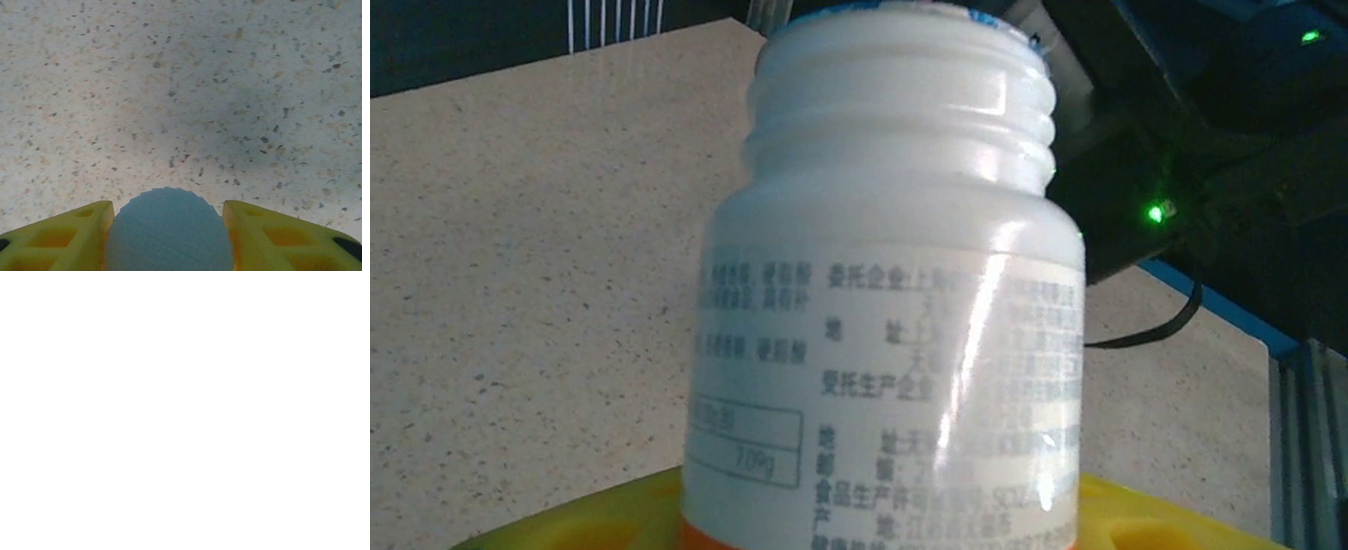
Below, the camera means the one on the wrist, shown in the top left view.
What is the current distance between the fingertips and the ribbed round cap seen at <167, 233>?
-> 20 mm.
